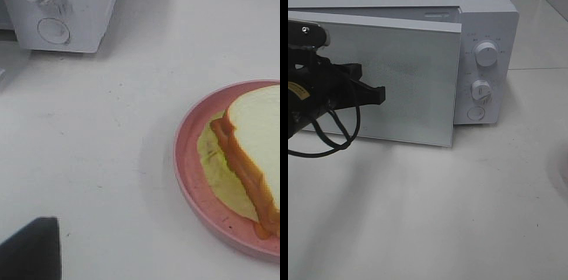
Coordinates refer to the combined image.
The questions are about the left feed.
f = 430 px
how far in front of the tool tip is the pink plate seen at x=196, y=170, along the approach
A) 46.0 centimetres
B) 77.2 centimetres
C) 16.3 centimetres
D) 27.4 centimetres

D)

